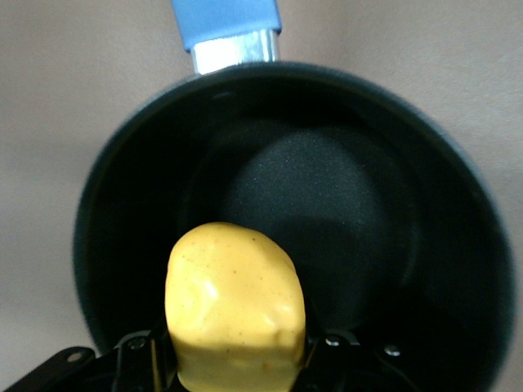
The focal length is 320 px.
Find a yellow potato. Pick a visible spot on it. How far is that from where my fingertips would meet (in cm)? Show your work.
Where the fingertips would meet: at (242, 312), depth: about 16.4 cm
Yellow potato: at (234, 308), depth: about 11.1 cm
Forward = object depth - fingertip depth = 11.1 - 16.4 = -5.3 cm
Right of the fingertips: about 0.1 cm
Down from the fingertips: about -2.1 cm
Total distance = sqrt(forward^2 + right^2 + down^2) = sqrt((-5.3)^2 + 0.1^2 + (-2.1)^2) = 5.7 cm
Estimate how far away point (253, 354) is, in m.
0.11
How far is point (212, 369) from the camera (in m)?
0.11
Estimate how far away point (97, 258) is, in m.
0.14
